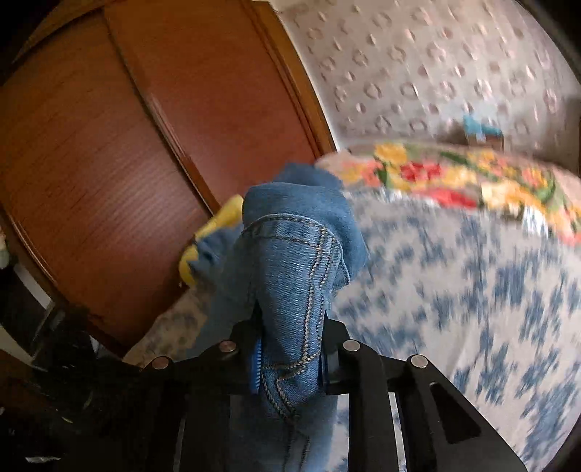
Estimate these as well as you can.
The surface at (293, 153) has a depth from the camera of 105.3 cm.
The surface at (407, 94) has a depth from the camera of 123.8 cm.
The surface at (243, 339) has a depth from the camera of 8.4 cm.
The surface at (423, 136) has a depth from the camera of 140.8 cm.
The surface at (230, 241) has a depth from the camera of 33.8 cm.
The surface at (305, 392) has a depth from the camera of 7.9 cm.
